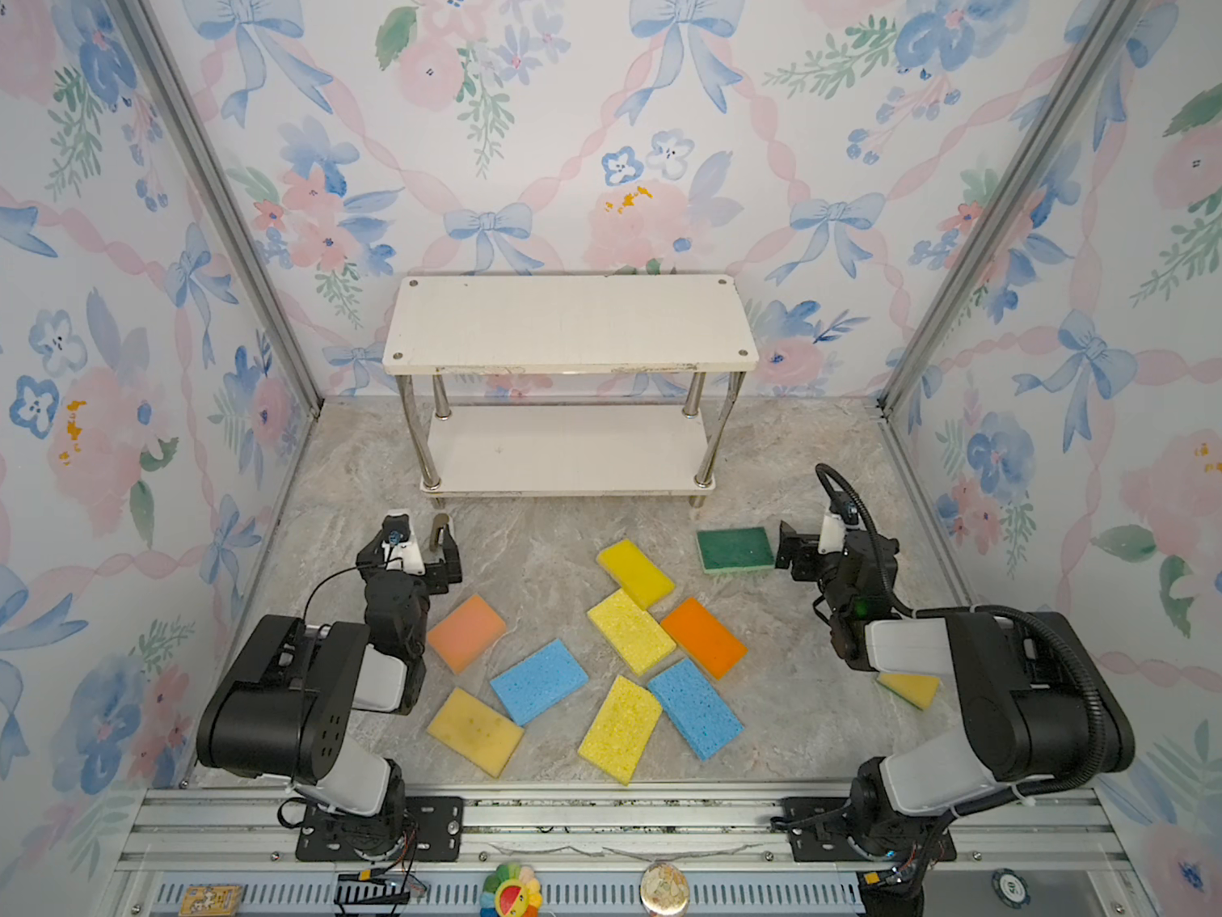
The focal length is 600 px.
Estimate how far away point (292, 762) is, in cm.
44.4
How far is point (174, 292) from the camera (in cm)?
83.9
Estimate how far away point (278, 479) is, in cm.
116.1
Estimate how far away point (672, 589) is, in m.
0.963
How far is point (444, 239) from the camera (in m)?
0.996
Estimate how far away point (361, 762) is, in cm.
60.4
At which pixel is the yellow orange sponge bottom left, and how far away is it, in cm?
(485, 737), 81.3 cm
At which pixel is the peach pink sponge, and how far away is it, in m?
(463, 638), 0.903 m
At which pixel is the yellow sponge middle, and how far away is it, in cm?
(637, 635), 90.7 cm
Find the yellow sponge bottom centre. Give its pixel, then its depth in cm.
(622, 728), 82.2 cm
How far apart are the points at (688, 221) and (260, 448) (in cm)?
83.7
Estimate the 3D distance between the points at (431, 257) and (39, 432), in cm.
60.4
